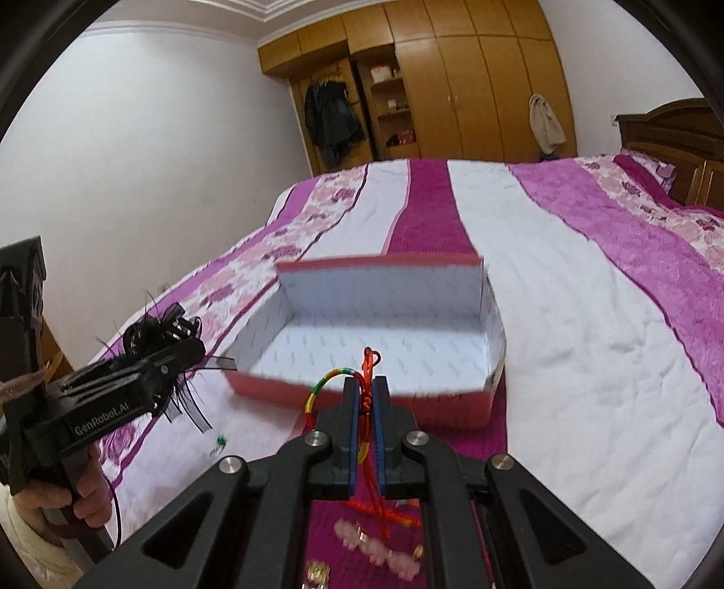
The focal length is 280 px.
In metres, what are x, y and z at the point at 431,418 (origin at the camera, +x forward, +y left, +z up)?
(0.207, -0.055, -0.083)

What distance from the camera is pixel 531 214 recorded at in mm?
631

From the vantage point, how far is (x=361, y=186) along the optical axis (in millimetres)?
1116

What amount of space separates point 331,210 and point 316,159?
2.50 m

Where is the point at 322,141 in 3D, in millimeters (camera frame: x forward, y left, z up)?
(2657, 447, 1940)

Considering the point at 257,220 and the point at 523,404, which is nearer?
the point at 523,404

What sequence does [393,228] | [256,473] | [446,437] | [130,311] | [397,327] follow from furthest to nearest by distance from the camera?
[130,311]
[393,228]
[397,327]
[446,437]
[256,473]

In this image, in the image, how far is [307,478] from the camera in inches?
2.45

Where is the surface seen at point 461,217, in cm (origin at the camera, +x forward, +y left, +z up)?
(67.9, -26.5, 26.0)

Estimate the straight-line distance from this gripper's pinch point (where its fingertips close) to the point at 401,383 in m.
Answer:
0.14

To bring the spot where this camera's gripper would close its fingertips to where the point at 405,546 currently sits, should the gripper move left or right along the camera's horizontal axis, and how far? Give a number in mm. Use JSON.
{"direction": "right", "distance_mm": 27}

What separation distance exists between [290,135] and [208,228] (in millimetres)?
1663

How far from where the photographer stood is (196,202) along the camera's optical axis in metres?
1.63

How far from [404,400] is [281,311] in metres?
0.24

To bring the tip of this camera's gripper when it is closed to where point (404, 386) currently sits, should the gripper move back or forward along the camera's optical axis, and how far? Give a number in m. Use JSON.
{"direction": "forward", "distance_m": 0.129}

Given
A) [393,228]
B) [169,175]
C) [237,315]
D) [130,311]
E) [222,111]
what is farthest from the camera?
[222,111]

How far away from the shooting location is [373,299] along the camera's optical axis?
357 millimetres

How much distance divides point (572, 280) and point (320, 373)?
14.91 inches

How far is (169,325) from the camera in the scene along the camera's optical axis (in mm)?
165

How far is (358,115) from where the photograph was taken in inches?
95.62

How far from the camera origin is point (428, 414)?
8.04 inches

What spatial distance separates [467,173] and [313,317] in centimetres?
101.1

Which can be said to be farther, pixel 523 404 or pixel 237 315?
pixel 237 315

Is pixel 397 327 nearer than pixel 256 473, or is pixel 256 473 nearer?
pixel 256 473

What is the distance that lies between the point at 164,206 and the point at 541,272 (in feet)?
6.53

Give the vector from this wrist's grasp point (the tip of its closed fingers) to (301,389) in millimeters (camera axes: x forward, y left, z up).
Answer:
(98, 53, -28)

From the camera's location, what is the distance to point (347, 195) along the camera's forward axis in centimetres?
108.8
